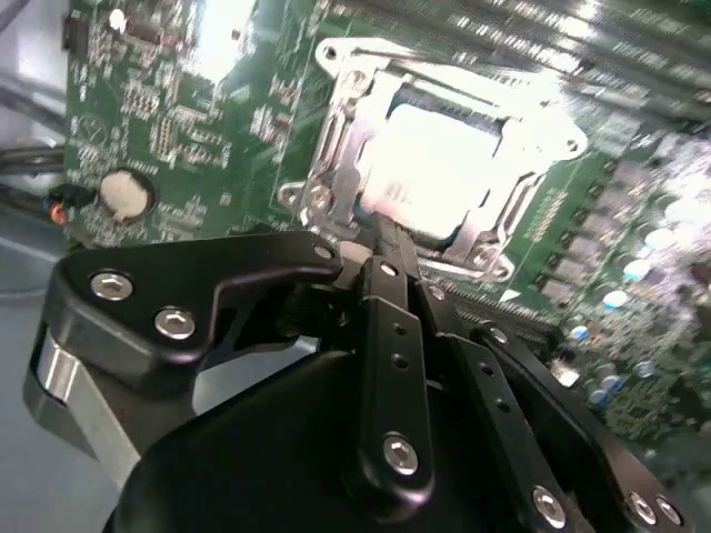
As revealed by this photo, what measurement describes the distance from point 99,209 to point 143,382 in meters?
0.157

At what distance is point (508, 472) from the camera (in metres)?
0.070

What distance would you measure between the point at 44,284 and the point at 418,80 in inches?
6.84

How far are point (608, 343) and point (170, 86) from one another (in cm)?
21.7

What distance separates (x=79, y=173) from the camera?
0.190m

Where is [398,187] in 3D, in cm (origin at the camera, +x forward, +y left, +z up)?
(16.9, -1.7, 2.9)

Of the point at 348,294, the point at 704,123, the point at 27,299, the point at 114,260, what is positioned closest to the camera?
the point at 114,260

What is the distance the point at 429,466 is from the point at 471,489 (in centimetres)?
1.4

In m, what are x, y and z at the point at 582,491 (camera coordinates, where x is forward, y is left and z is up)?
(0.089, -0.047, -0.047)

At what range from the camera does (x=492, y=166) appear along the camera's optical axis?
0.534 feet

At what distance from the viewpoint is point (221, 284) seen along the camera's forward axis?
8.7 centimetres

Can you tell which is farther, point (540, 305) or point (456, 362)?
point (540, 305)

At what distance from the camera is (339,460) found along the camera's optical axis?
68mm

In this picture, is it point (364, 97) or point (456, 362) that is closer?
point (456, 362)

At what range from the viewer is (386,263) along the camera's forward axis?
0.418 feet

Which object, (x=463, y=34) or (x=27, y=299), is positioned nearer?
(x=463, y=34)

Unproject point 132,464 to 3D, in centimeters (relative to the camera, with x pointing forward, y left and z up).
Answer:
(6.3, 3.2, -2.9)

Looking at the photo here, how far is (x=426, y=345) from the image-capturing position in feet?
0.361

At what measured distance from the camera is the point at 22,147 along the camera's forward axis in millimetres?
203

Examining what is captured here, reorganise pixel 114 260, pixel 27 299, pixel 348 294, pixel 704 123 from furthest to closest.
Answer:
pixel 27 299
pixel 704 123
pixel 348 294
pixel 114 260

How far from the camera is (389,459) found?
0.207ft

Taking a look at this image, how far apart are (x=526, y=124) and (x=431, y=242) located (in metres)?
0.056

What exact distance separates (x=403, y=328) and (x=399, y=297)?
1.8 cm
